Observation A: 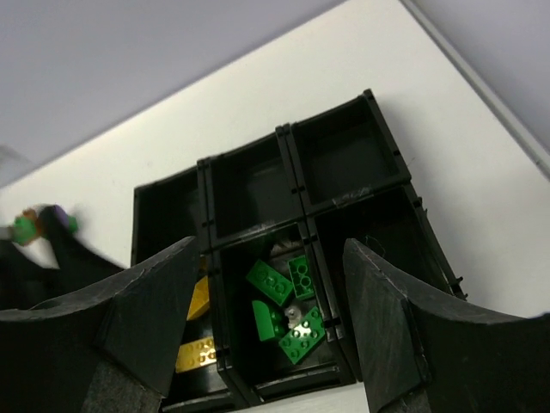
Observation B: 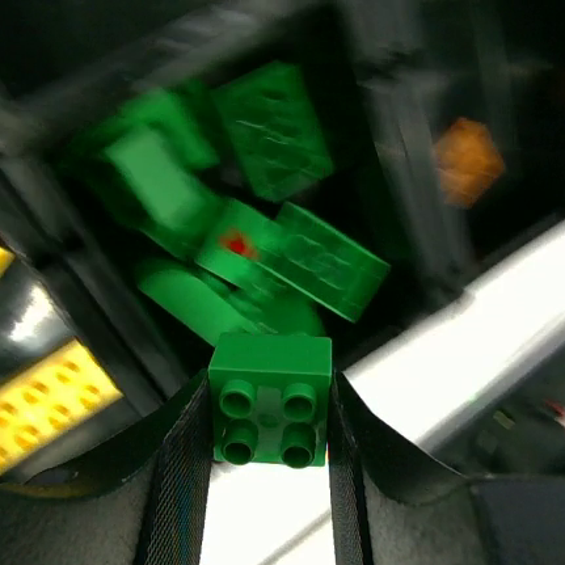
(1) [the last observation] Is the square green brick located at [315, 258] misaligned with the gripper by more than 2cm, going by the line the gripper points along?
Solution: yes
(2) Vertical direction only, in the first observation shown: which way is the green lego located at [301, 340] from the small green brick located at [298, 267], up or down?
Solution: down
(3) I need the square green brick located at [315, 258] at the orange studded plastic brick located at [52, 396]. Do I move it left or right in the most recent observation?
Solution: left
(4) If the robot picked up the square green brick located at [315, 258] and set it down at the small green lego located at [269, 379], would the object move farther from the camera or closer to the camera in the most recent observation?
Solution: closer
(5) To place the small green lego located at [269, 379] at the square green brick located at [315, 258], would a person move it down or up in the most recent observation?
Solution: up
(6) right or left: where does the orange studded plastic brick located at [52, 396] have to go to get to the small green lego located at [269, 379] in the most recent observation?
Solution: right
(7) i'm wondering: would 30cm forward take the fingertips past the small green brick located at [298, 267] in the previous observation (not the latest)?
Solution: yes
